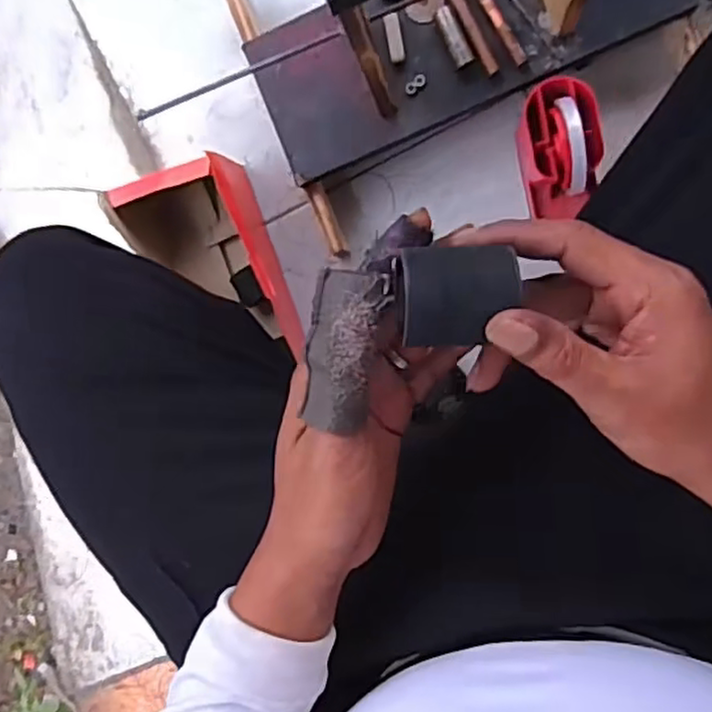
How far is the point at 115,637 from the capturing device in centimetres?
85.1

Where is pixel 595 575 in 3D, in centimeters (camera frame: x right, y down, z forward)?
(17.0, 15.5, 48.6)

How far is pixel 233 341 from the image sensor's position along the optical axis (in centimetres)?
52.1

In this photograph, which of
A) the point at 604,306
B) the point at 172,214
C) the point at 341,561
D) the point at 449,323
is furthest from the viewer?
the point at 172,214

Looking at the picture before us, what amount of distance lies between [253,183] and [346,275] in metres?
0.52

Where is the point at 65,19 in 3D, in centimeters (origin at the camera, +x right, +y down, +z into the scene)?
(-33.2, -38.5, 78.6)

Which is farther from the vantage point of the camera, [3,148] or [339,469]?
[3,148]

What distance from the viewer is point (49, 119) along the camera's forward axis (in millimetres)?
793

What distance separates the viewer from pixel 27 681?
0.86 metres

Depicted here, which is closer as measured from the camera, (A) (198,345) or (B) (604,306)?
(B) (604,306)

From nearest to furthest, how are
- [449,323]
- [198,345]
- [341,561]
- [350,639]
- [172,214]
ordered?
1. [449,323]
2. [341,561]
3. [350,639]
4. [198,345]
5. [172,214]

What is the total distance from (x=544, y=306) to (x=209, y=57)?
0.59 m

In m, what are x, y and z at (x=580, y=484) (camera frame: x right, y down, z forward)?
(0.164, 0.094, 0.501)

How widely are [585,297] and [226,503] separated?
302 millimetres

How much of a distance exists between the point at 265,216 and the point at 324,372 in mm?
498

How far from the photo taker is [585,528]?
496 millimetres

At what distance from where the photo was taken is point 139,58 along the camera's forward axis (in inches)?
30.53

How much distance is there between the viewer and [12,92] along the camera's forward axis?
799 mm

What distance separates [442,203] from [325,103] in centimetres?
15.8

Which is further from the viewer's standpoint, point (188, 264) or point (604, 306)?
point (188, 264)

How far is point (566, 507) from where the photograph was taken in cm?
50.2

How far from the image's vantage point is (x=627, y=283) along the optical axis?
296 millimetres

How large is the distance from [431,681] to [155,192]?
0.54 meters
